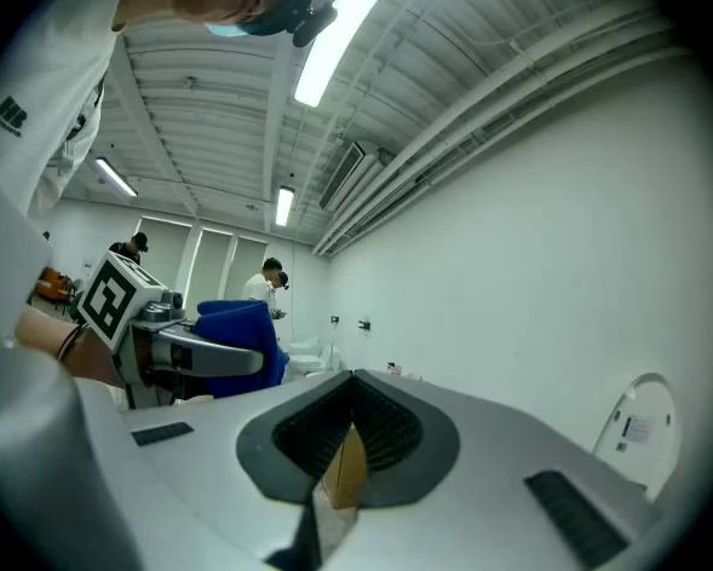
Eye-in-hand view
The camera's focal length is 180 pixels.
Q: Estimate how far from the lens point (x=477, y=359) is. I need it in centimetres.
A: It's about 105.3 cm away.
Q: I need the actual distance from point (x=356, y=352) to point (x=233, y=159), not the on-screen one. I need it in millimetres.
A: Close to 3197 mm.
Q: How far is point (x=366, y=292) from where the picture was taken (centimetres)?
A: I'd estimate 265.5 cm.
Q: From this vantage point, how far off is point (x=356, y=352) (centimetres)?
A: Somewhere near 255.4 cm.
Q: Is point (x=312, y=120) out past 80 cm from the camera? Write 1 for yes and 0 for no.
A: 1
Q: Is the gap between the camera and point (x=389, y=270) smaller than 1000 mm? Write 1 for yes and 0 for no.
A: 0
